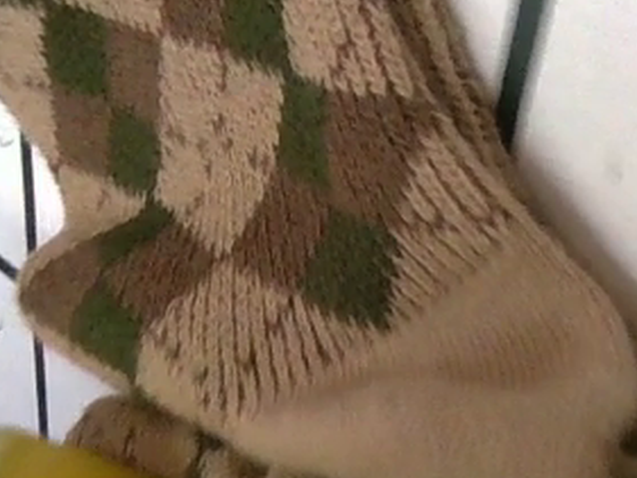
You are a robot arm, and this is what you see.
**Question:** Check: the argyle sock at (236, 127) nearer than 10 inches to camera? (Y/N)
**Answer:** Y

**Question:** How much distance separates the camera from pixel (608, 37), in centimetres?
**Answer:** 8.4 centimetres

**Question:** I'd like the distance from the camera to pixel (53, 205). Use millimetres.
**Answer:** 170 millimetres

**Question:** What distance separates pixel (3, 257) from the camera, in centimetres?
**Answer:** 19.3 centimetres

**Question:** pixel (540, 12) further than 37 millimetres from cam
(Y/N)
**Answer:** Y

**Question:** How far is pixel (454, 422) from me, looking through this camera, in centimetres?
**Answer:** 8.6 centimetres

